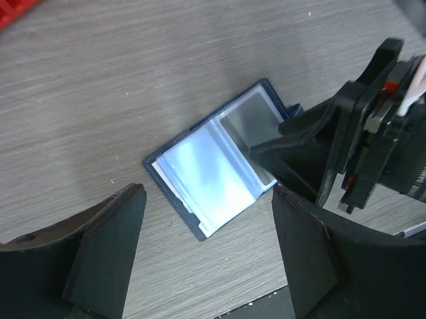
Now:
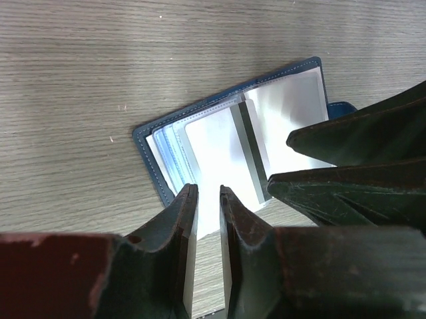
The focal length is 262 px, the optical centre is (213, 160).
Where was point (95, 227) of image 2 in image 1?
hidden
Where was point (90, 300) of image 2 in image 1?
on the gripper
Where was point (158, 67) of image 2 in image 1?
[150, 116]
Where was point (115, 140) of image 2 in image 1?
[132, 170]
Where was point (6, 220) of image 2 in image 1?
hidden
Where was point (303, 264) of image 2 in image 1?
on the gripper
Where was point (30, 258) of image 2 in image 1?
on the gripper
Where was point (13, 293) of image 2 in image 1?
on the gripper
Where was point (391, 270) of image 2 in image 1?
on the gripper
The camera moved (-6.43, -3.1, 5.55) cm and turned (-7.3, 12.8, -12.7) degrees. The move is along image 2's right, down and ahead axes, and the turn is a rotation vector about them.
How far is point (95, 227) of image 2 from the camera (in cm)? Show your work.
Match in image 1: hidden, so can't triangulate
Depth by eye ≈ 18.1 cm
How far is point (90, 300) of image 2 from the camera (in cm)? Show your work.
Match in image 1: it moves with the camera, so can't triangulate
Depth by eye ≈ 2.9 cm
